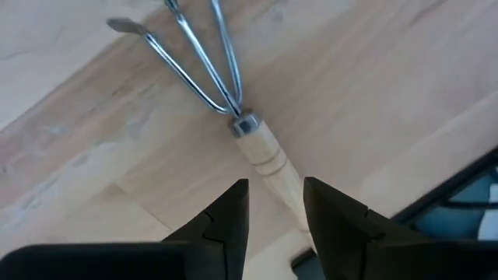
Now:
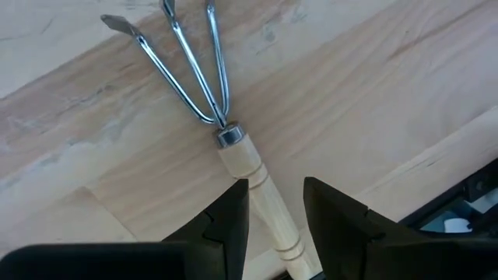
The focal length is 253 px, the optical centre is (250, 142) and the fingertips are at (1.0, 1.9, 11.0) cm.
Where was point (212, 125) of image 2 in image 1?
[227, 115]
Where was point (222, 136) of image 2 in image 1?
[238, 125]
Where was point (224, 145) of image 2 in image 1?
[241, 134]
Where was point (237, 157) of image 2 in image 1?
[255, 145]
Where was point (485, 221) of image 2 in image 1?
out of view
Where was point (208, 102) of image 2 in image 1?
[220, 92]
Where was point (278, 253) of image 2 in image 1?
[301, 233]
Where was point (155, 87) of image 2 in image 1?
[167, 82]
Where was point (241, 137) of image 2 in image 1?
[257, 125]
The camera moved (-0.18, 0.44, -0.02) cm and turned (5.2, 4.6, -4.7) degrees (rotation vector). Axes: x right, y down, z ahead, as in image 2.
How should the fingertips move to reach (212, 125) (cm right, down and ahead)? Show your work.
In image 1: (227, 115)
Lens distortion: small
Corrected for the turn = (227, 115) rotated by (-5.2, -4.6, 4.7) degrees = (208, 135)
Shift in y = 135 − 125 = 10 px
Pixels from centre = 135 − 142 = -7 px
Depth = (focal length × move down − pixels from centre × move ahead) / shift = (253 × 0.44 − (-7) × (-0.02)) / 10 = (111.32 − 0.14) / 10 = 111.18 / 10 = 11.1 cm
Right of the camera = (x − centre x) × depth / focal length = (212 − 250) × 11.1 / 253 = -1.7 cm
Down from the camera = (y − centre y) × depth / focal length = (125 − 142) × 11.1 / 253 = -0.7 cm
Offset = (right, down, depth) − fingertips = (-1.7, -0.7, 11.1) − (1.0, 1.9, 11.0) = (-2.7, -2.6, 0.1) cm
If I closed now, would that point be between the fingertips? no
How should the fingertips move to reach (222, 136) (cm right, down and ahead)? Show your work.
In image 1: (238, 125)
Lens distortion: small
Corrected for the turn = (238, 125) rotated by (-5.2, -4.6, 4.7) degrees = (218, 146)
Shift in y = 146 − 136 = 10 px
Pixels from centre = 146 − 142 = 4 px
Depth = (focal length × move down − pixels from centre × move ahead) / shift = (253 × 0.44 − 4 × (-0.02)) / 10 = (111.32 − (-0.08)) / 10 = 111.4 / 10 = 11.1 cm
Right of the camera = (x − centre x) × depth / focal length = (222 − 250) × 11.1 / 253 = -1.2 cm
Down from the camera = (y − centre y) × depth / focal length = (136 − 142) × 11.1 / 253 = -0.3 cm
Offset = (right, down, depth) − fingertips = (-1.2, -0.3, 11.1) − (1.0, 1.9, 11.0) = (-2.2, -2.2, 0.1) cm
If I closed now, would that point be between the fingertips? no
